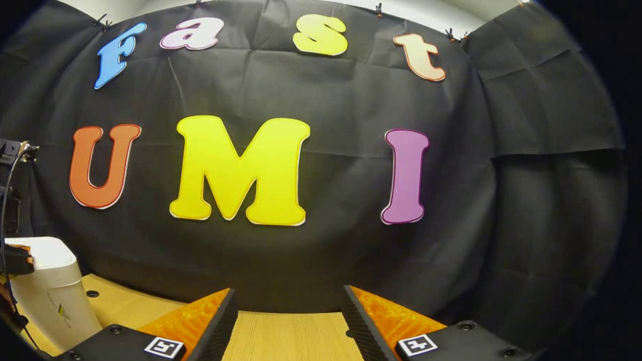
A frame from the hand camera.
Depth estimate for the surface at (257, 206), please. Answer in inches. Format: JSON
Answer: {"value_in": 20.1}
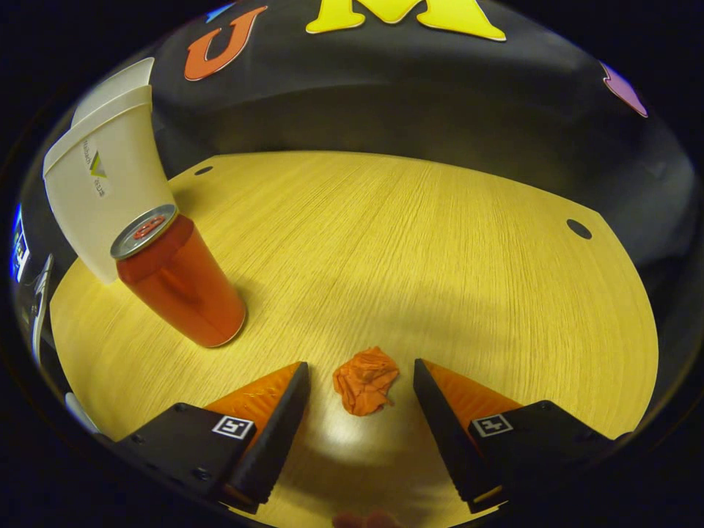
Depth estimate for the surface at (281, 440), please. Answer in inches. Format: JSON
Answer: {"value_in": 2.9}
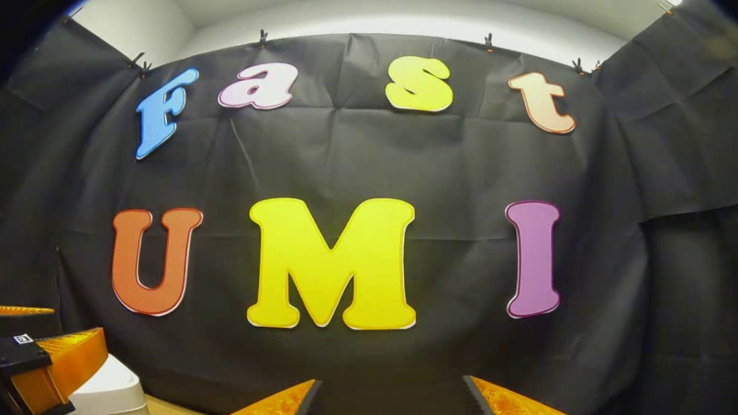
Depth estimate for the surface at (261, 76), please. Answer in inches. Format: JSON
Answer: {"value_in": 29.4}
